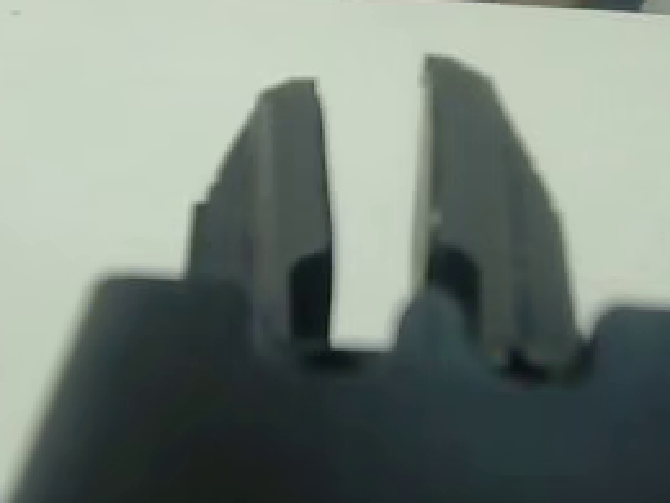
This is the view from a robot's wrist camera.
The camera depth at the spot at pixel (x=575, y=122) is 43 centimeters.
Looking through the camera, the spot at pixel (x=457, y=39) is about 53 centimeters away.
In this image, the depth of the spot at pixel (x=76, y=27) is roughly 50 centimeters.
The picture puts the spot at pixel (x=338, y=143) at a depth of 39 centimeters.
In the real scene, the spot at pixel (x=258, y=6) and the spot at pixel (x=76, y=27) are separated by 13 centimeters, point to point.
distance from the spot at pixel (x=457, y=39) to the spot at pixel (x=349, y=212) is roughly 25 centimeters
